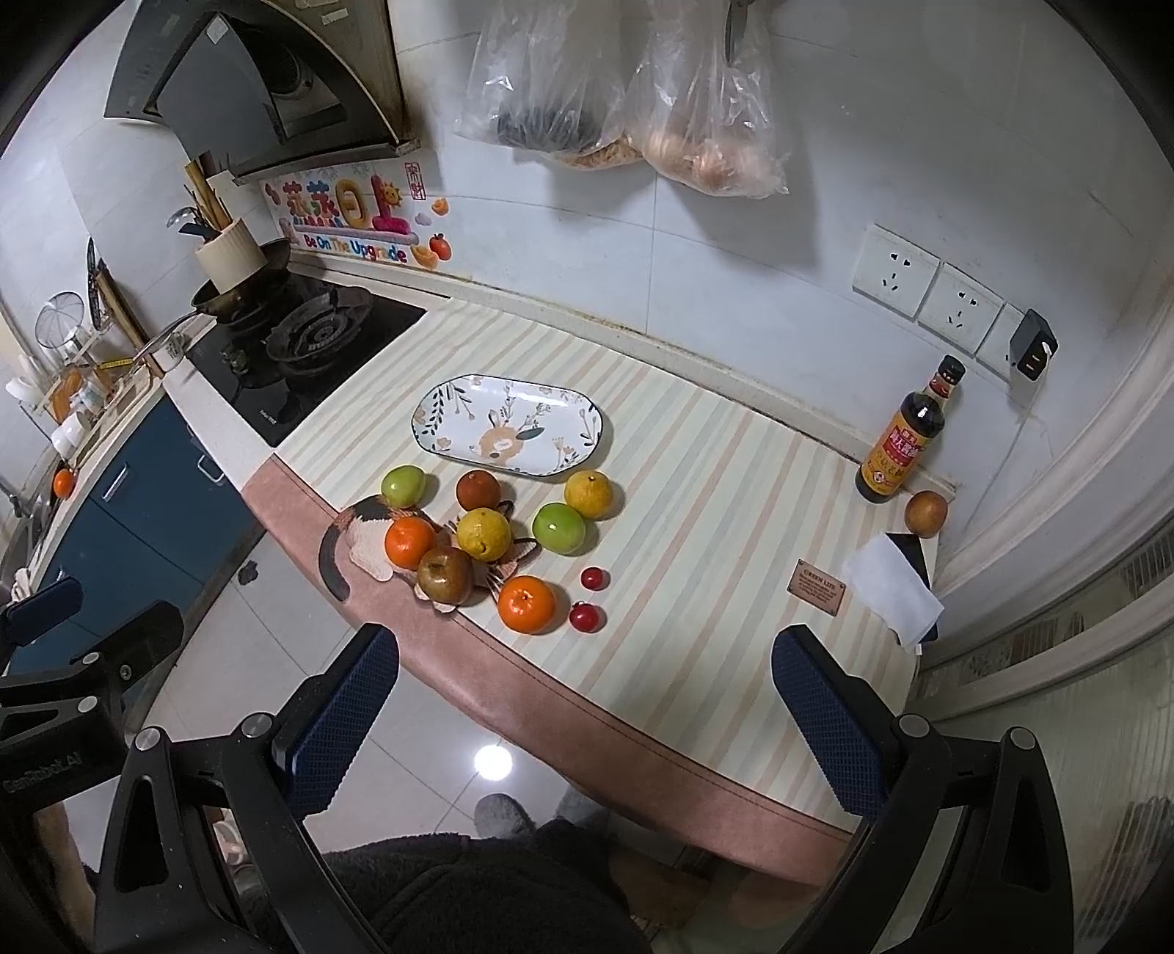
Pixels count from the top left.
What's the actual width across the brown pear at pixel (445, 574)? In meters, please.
0.068 meters
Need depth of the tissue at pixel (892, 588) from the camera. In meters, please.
0.476 meters
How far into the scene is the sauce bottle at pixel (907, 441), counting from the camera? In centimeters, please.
45.5 centimeters
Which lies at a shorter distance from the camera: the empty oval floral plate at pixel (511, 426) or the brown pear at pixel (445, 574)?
the brown pear
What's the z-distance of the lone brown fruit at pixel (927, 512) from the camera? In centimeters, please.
49.2 centimeters
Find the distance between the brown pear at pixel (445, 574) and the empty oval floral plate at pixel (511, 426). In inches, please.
10.0 inches
